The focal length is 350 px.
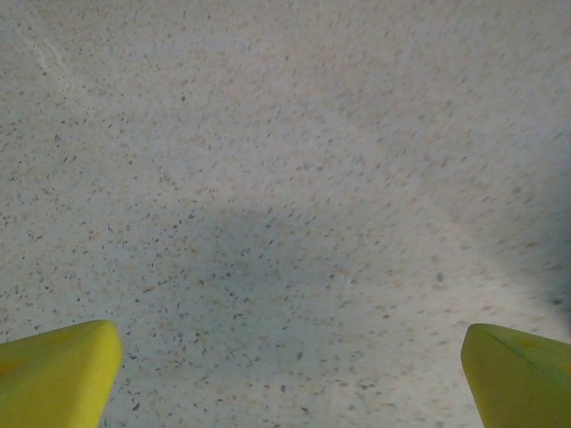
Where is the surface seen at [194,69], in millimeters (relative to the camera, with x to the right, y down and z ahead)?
(-79, -126, 301)

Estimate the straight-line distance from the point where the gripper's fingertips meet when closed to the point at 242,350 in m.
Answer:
0.114

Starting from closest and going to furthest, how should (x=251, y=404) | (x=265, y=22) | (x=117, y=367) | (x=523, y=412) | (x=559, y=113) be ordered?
1. (x=523, y=412)
2. (x=117, y=367)
3. (x=251, y=404)
4. (x=559, y=113)
5. (x=265, y=22)

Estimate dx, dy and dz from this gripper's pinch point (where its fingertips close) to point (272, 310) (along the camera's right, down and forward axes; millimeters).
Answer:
(-9, 23, 112)

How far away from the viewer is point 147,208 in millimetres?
241

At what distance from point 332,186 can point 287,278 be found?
2.81 inches

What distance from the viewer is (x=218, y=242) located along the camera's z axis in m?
0.226

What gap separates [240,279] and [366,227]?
8.7cm

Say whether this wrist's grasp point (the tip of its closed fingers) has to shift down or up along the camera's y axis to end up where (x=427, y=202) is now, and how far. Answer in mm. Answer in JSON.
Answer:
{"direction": "up", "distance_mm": 41}

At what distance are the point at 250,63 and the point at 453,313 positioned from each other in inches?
9.78

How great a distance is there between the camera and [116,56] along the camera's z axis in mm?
315

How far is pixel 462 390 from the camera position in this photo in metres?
0.180

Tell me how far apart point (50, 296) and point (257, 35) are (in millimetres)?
268

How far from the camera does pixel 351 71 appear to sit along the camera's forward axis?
28.9 cm

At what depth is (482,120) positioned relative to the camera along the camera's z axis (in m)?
0.258

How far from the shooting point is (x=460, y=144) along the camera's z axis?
0.250 meters

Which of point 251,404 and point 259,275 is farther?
point 259,275

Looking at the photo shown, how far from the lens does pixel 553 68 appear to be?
278 mm

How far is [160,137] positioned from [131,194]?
0.052m

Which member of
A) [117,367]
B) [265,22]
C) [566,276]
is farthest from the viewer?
[265,22]

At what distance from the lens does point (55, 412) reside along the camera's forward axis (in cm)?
7.1

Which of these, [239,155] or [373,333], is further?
[239,155]

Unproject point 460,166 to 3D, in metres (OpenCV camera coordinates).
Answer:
(0.123, -0.033, 0.242)

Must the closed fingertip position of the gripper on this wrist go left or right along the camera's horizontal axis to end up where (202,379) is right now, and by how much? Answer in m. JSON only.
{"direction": "left", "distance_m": 0.047}

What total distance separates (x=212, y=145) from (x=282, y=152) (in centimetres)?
5.3

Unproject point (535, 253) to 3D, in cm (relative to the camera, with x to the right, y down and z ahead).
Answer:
(15.3, 2.5, 21.1)
